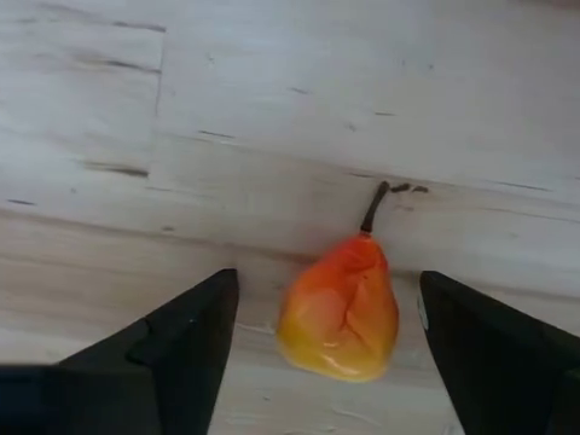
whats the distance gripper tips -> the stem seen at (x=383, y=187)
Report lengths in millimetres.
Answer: Distance from the claw tips to the stem seen at (x=383, y=187) is estimated at 31 millimetres.
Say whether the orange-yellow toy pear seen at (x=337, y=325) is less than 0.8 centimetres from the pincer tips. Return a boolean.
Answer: False
